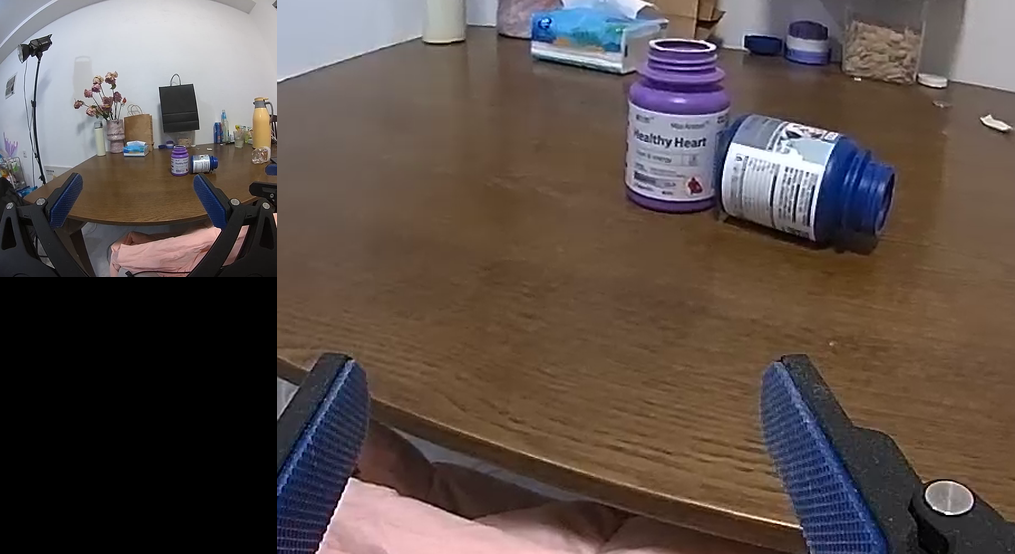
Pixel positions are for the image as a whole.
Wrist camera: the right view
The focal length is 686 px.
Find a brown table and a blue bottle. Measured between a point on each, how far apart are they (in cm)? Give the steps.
Brown table: at (466, 270), depth ≈ 35.7 cm
Blue bottle: at (806, 181), depth ≈ 36.0 cm
Offset in the image plane ≈ 19.0 cm
Depth offset = 36.0 - 35.7 = 0.3 cm
Straight-line distance = sqrt(offset in the image plane^2 + depth offset^2) = sqrt(19.0^2 + 0.3^2) = 19.0 cm
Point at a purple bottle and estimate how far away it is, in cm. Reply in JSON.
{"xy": [677, 142], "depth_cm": 40.7}
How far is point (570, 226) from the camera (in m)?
0.41
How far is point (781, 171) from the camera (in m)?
0.37
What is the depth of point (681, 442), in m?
0.24
